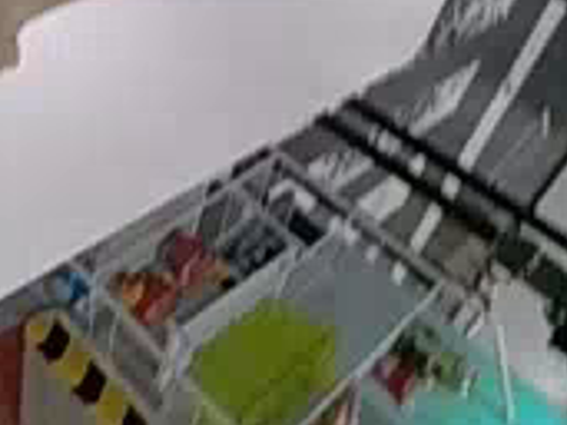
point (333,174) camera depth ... 152 inches
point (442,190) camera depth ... 99 inches
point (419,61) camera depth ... 147 inches
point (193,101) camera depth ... 24 inches
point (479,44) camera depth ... 175 inches
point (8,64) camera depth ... 16 inches
